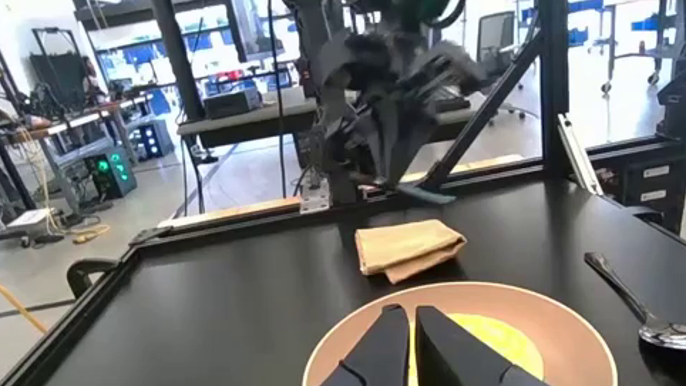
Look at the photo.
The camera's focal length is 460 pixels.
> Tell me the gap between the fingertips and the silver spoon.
Something like 34.1 cm.
